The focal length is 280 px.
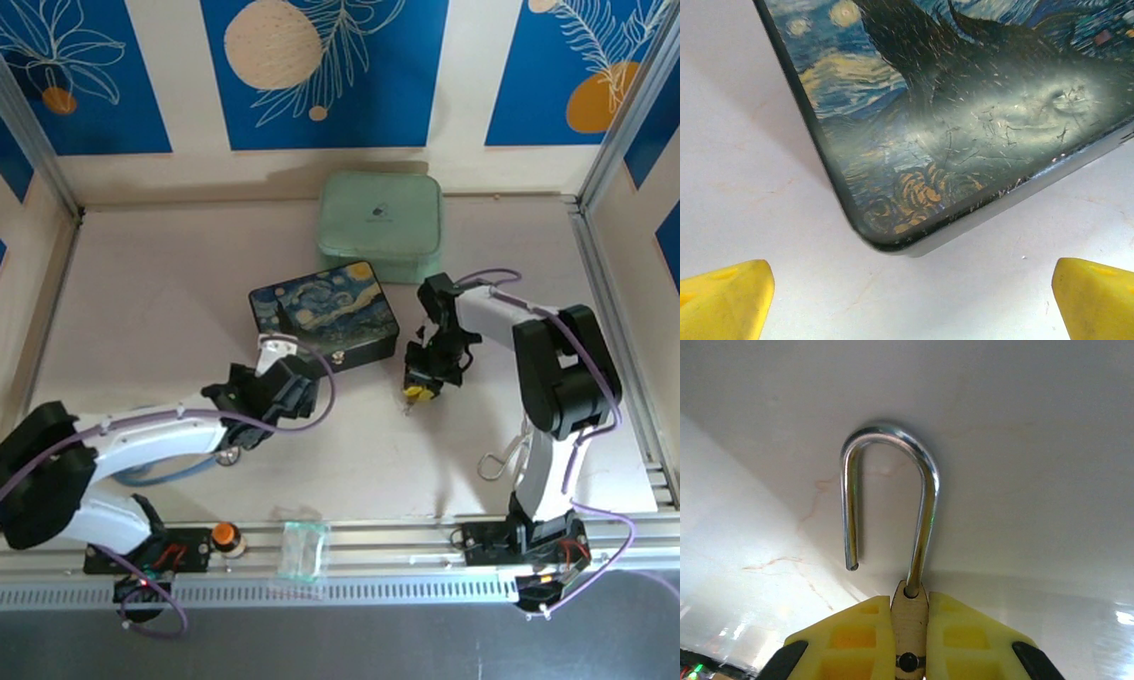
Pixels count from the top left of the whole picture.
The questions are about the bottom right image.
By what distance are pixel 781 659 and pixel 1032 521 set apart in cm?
6.1

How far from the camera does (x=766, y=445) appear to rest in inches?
2.79

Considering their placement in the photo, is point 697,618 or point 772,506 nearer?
point 772,506

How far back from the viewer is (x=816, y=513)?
0.083 m

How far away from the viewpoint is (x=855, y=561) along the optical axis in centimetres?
9.0

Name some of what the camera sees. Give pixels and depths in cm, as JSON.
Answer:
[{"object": "small brass padlock", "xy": [910, 619], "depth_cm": 8.1}]

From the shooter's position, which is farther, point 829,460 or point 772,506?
point 772,506

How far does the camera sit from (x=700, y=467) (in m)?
0.086

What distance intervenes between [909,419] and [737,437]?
0.048m

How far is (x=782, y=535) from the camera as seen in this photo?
0.098m

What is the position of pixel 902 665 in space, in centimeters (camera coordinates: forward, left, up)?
(7.5, 0.1, -4.2)

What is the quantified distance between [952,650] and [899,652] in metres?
0.021

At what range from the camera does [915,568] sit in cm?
7.9

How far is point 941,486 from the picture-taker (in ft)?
0.206

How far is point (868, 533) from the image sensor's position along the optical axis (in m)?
0.081

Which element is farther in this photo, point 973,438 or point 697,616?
point 697,616

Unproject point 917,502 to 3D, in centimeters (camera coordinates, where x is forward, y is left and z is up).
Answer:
(6.7, -0.3, 0.2)

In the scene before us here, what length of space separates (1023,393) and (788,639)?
0.236 feet
